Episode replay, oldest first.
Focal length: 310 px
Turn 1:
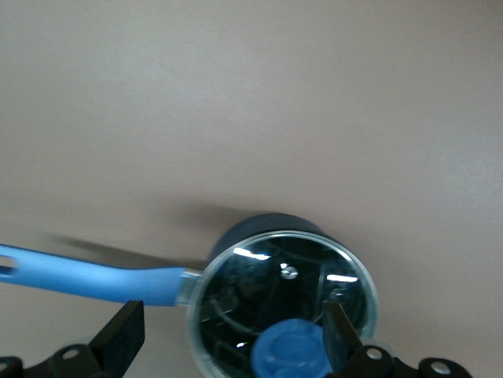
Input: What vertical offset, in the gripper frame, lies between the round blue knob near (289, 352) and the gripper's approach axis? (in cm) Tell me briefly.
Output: 5.8 cm down in the tool frame.
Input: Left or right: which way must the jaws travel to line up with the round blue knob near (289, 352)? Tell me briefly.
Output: Right, judging by the image.
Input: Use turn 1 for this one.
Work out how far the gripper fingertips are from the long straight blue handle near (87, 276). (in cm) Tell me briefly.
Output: Looks like 15.7 cm.
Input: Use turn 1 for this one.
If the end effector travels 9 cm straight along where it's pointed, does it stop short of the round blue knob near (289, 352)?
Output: no
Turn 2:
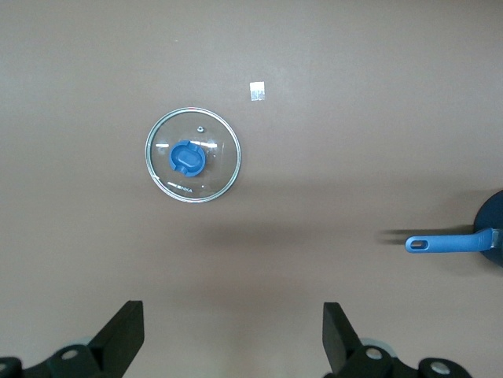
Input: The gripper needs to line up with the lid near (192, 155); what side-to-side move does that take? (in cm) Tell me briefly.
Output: Approximately 9.0 cm left.
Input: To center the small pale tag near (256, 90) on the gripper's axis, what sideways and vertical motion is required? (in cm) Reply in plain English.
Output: Needs 1.4 cm right and 20.5 cm up to point at the small pale tag near (256, 90).
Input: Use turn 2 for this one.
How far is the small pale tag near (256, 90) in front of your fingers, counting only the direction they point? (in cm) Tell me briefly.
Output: 38.2 cm forward.
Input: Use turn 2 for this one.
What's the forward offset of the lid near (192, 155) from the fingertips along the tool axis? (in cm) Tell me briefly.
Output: Around 34.5 cm forward.
